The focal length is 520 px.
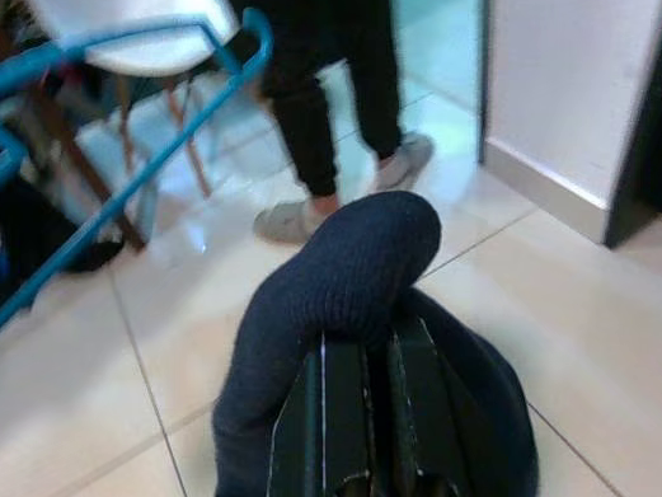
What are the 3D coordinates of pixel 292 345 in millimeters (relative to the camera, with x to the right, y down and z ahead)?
(-7, 17, 89)

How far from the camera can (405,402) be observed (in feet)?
0.243

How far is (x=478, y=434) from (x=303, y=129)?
38.64 inches

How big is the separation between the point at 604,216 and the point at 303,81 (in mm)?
612

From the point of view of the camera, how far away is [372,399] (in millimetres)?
84

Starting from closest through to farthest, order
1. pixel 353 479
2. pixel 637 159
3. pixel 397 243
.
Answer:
pixel 353 479
pixel 397 243
pixel 637 159

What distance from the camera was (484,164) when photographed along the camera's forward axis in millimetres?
1121

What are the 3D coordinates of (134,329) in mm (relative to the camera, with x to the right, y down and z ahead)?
(-449, 185, 1168)

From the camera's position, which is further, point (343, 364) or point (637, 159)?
point (637, 159)

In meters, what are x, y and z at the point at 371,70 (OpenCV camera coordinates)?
(0.082, -0.360, 1.042)

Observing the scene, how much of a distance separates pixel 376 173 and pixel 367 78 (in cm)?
25.6

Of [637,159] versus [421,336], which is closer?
[421,336]

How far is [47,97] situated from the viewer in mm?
1051

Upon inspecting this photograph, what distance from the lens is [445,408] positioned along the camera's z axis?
0.241 feet

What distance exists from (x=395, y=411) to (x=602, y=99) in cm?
91.9

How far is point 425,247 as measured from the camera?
108mm

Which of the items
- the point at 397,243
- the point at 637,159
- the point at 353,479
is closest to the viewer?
the point at 353,479

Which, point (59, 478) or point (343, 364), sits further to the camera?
point (59, 478)

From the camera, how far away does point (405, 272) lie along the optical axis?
0.100 m

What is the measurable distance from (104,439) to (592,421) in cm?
86.4

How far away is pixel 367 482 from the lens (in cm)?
6.5

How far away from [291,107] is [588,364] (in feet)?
2.337

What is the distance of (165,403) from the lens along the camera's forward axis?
1.014m
